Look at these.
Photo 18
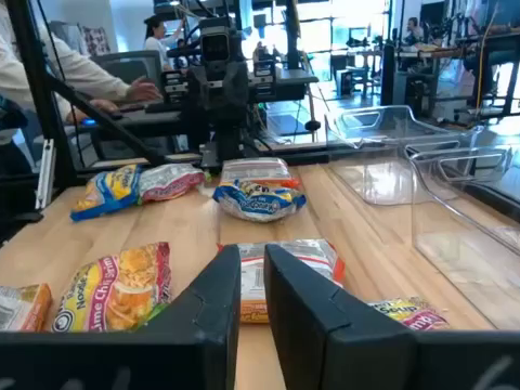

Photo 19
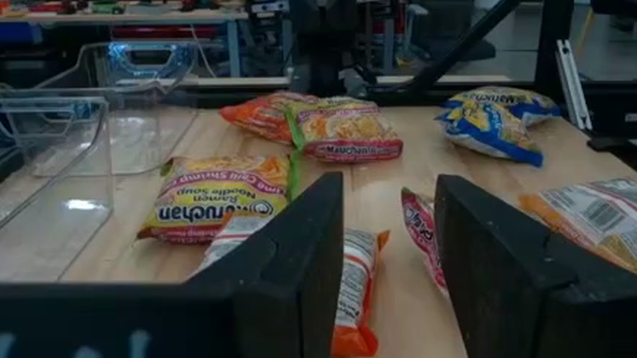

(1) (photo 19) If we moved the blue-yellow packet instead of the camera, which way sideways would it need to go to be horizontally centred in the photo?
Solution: left
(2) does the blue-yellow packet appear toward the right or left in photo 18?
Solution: left
